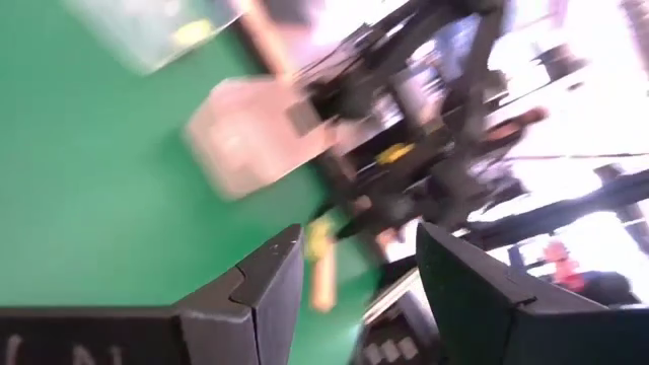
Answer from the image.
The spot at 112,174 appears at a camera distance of 33cm.
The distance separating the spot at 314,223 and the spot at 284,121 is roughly 18cm.
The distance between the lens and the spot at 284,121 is 57cm.
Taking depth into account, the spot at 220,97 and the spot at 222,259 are 21cm apart.
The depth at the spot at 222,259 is 40cm.
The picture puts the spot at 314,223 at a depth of 55cm.
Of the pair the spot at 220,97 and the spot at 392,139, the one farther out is the spot at 392,139.
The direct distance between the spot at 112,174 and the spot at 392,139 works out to 82cm.
